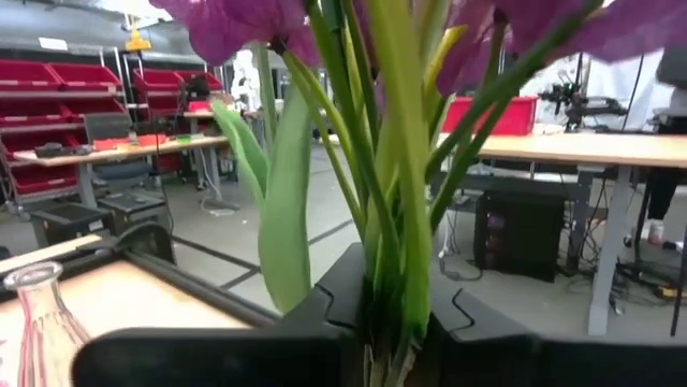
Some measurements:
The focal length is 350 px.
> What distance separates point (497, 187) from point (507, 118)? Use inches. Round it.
~19 in
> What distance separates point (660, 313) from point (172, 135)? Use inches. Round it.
~149 in
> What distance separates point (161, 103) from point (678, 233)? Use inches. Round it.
~202 in
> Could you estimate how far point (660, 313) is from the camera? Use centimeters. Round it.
~175 cm
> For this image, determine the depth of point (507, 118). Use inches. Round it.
~75 in
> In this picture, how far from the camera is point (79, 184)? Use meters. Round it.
~2.71 m
